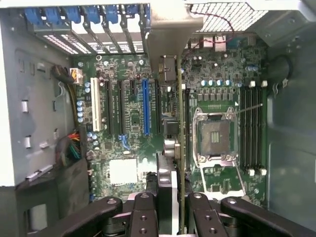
What depth does the camera see the gpu near 170,69 at?
Answer: 12.2 cm
The surface at 156,148 or the surface at 232,228, which one's closer?
Answer: The surface at 232,228
Under 20 cm from the camera, the surface at 103,118?
Answer: Nope
Find the depth of the surface at 253,68.
Answer: 31.8 cm
distance camera the surface at 156,106
Answer: 32.4 cm
For this image, determine the depth of the surface at 253,46.
Answer: 32.2 cm
Estimate depth: the surface at 101,72.
Answer: 32.0 cm
